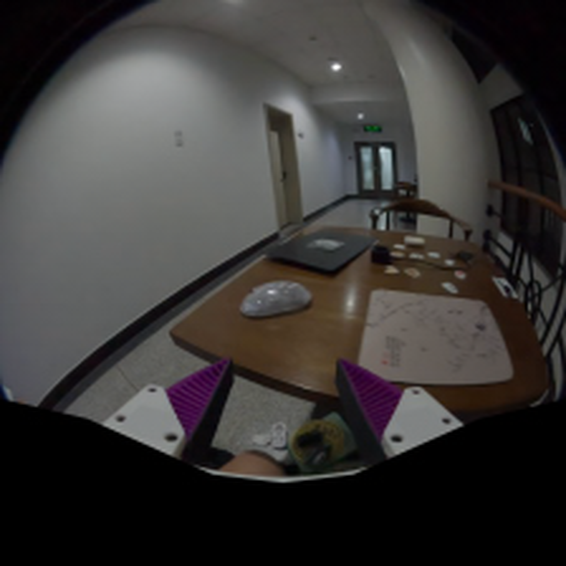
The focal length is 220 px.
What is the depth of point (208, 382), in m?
0.111
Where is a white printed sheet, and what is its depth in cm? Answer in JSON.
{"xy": [435, 334], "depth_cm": 25.2}
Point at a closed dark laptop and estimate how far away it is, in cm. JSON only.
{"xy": [322, 253], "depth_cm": 54.3}
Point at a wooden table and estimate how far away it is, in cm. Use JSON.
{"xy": [329, 342], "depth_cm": 28.2}
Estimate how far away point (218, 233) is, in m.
2.194
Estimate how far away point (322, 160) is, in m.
4.391
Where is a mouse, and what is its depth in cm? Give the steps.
Location: (276, 299)
Edges: (243, 299), (312, 299)
Apparent span = 312 − 243 = 69 px
Physical span ≈ 11.6 cm
Distance from the camera = focal length × physical span ÷ apparent span = 220 × 11.6 ÷ 69 = 37.0 cm
